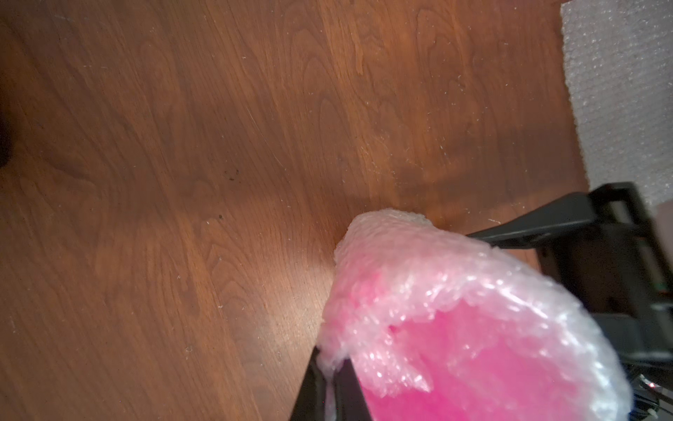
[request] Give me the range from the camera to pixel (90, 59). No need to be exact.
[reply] 7 inches
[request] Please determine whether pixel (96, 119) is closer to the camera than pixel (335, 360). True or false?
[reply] false
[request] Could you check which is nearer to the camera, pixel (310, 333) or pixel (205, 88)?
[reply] pixel (205, 88)
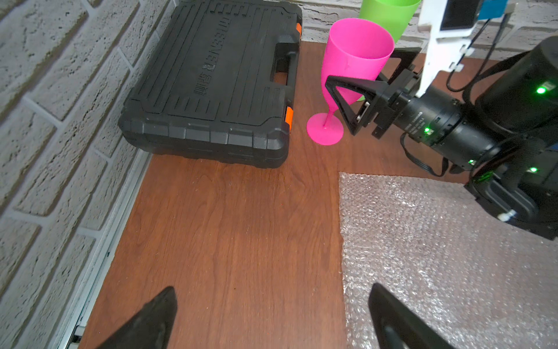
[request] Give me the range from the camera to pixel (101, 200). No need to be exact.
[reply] 13 inches
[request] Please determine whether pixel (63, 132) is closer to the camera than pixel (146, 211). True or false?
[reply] true
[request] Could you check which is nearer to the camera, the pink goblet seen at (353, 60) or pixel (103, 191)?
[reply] the pink goblet seen at (353, 60)
